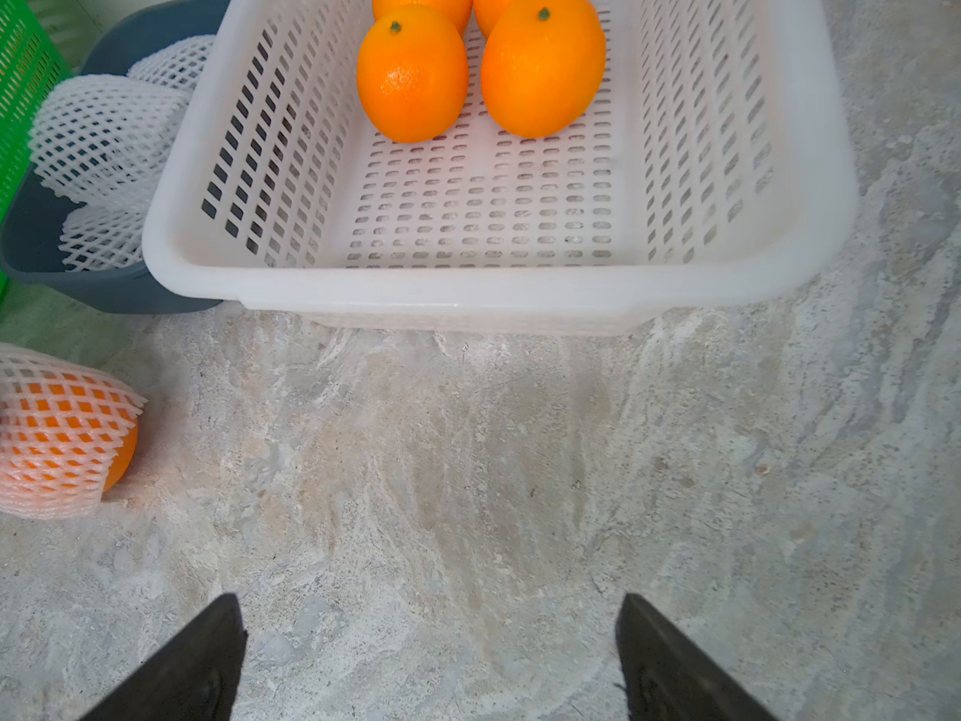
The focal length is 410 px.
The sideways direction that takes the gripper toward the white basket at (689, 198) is right.
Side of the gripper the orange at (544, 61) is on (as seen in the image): right
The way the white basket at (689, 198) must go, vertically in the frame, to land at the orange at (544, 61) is up.
